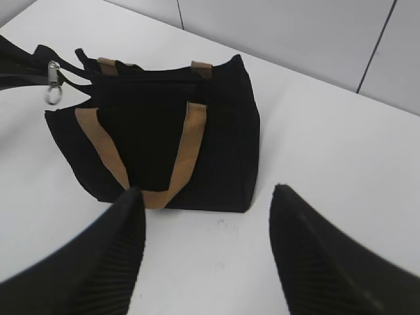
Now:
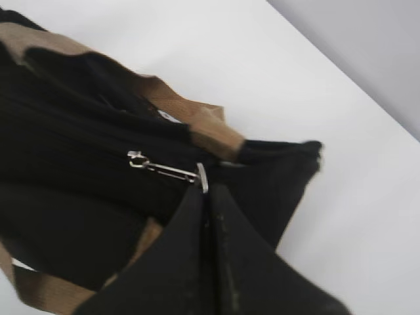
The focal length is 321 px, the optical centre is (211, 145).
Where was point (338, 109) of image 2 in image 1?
[277, 80]
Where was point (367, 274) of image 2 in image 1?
[320, 155]
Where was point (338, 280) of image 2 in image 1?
[304, 163]
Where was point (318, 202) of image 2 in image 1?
[280, 129]
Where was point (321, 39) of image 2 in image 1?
[255, 48]
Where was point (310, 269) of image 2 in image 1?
[286, 163]
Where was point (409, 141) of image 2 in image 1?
[324, 83]
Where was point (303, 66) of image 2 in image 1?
[250, 65]
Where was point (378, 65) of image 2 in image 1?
[289, 48]
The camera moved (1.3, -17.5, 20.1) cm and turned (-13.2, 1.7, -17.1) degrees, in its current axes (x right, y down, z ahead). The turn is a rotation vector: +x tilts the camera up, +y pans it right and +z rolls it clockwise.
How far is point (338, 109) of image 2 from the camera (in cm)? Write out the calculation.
Same point in image 1: (277, 80)
Lens distortion: small
With the camera's turn undone = (277, 80) rotated by (13.2, -1.7, 17.1) degrees = (300, 23)
Parallax in y = 23 - 109 = -86 px
Pixels from centre = 23 - 145 = -122 px
Depth = (focal length * move down - pixels from centre * move ahead) / parallax = (321 * (-17.5) - (-122) * 20.1) / (-86) = (-5617.5 - (-2452.2)) / (-86) = -3165.3 / (-86) = 36.8 cm
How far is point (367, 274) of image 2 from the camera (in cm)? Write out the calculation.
Same point in image 1: (320, 155)
Lens distortion: small
With the camera's turn undone = (320, 155) rotated by (13.2, -1.7, 17.1) degrees = (314, 112)
Parallax in y = 112 - 274 = -162 px
Pixels from centre = 112 - 145 = -33 px
Depth = (focal length * move down - pixels from centre * move ahead) / parallax = (321 * (-17.5) - (-33) * 20.1) / (-162) = (-5617.5 - (-663.3)) / (-162) = -4954.2 / (-162) = 30.6 cm
